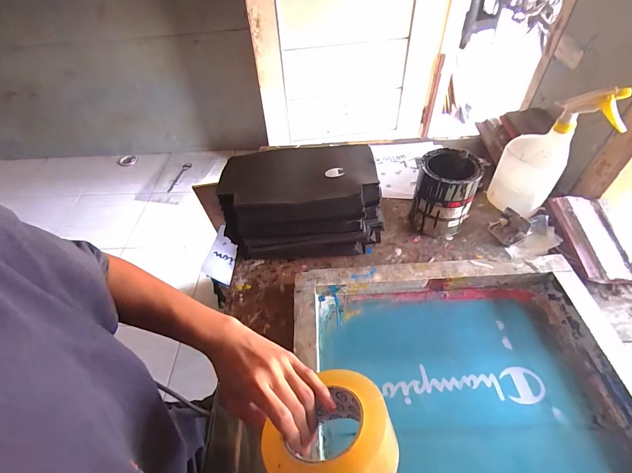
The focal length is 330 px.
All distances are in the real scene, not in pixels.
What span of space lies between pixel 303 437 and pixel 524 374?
357 mm

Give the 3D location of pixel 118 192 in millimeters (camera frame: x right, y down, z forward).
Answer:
(-1050, -234, 1765)

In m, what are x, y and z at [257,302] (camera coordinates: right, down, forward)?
(-0.107, 0.120, 0.605)

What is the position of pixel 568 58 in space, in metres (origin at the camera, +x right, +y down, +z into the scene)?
(0.549, -0.387, 0.719)

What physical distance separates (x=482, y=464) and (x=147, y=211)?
1712mm

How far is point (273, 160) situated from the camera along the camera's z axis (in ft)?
2.08

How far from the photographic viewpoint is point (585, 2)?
0.66m

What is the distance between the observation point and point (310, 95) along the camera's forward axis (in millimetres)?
1591

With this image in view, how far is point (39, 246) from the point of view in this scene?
0.26 m

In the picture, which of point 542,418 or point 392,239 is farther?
point 392,239

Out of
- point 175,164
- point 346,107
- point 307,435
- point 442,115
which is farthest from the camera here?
point 442,115

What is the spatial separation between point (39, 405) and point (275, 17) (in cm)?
148.8

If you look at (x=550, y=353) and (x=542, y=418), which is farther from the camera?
(x=550, y=353)

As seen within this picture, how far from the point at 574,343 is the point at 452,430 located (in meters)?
0.25

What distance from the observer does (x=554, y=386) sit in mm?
482

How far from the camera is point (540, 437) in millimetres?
440

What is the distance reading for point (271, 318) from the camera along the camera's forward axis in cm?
57.6

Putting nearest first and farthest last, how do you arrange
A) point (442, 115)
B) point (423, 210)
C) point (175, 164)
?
point (423, 210) < point (175, 164) < point (442, 115)

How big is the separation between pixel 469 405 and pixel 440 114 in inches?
77.00

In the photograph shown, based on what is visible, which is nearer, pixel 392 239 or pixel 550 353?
pixel 550 353

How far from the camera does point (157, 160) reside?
1.90 m

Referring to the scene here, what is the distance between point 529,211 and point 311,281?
467mm

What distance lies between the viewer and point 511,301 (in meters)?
0.58
